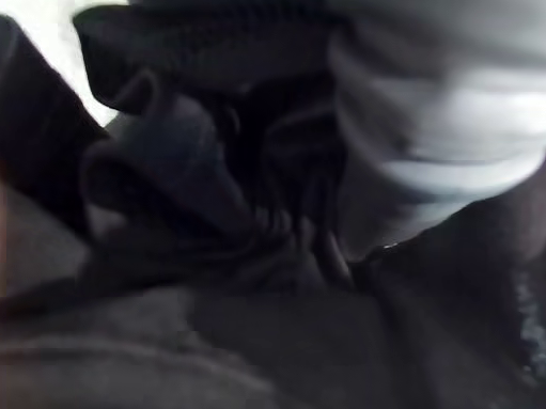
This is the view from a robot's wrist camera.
**At what distance from the camera does the point at (347, 94) appear?
A: 249 mm B: 31 mm C: 124 mm D: 62 mm**
D

**Find which of the point at (91, 253) and the point at (102, 327) lies farther from the camera.
A: the point at (102, 327) B: the point at (91, 253)**
B

**Estimate how far from the lens the point at (543, 29) is.
A: 52 mm B: 34 mm C: 23 mm D: 79 mm**
D

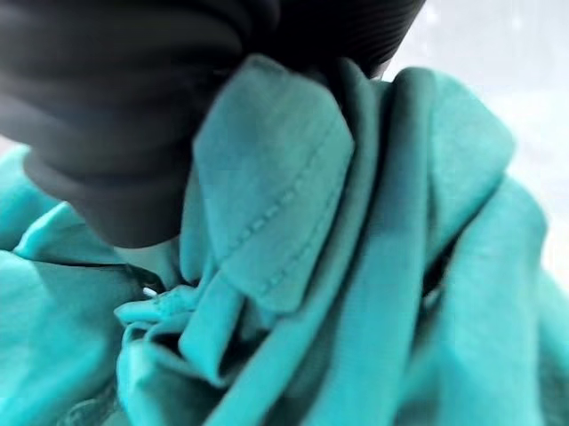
**At what distance from the camera does the point at (236, 161) appear?
A: 28 mm B: 62 mm C: 13 mm**
B

**Find which of the point at (128, 62) and the point at (210, 295) lies farther from the camera.
A: the point at (128, 62) B: the point at (210, 295)**
B

**Estimate how far from the lens the point at (532, 262) is.
A: 17 mm B: 9 mm C: 33 mm D: 63 mm**
D

